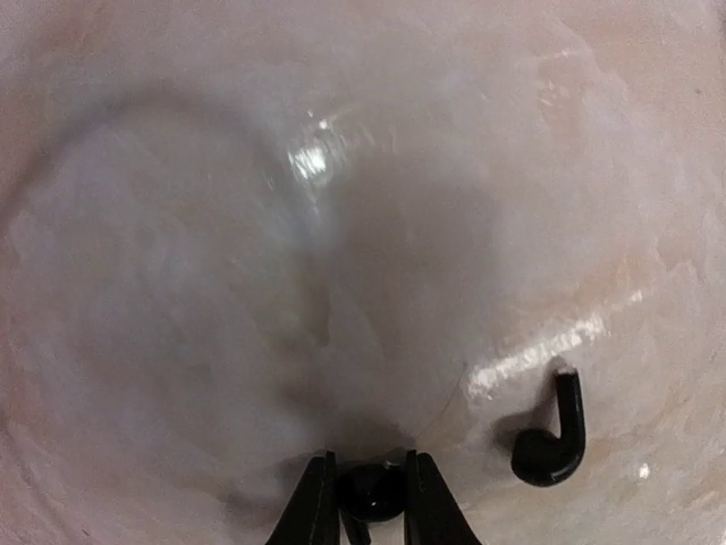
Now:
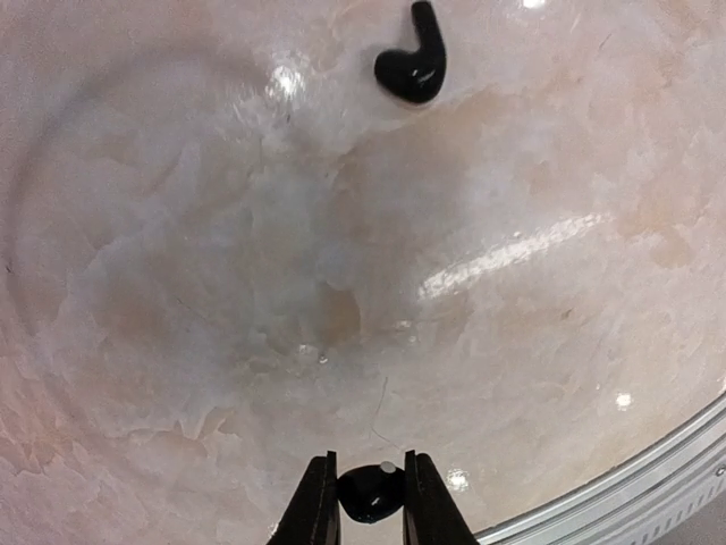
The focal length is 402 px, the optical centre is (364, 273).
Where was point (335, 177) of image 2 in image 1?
hidden
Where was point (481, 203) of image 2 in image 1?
[575, 523]
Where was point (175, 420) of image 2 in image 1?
out of view
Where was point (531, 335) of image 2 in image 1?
out of view
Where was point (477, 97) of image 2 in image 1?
[595, 445]
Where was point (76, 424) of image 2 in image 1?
out of view
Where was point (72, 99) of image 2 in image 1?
[145, 424]
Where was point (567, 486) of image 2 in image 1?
out of view
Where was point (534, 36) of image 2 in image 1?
[661, 371]
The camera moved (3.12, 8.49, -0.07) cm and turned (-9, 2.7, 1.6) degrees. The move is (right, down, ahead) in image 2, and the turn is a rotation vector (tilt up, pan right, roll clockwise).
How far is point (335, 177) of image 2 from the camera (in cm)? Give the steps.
Same point in image 1: hidden, so can't triangulate
Depth by eye ≈ 11.3 cm
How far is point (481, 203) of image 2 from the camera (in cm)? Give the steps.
Same point in image 1: (575, 523)
Lens distortion: too large to triangulate
Depth by eye ≈ 11.8 cm
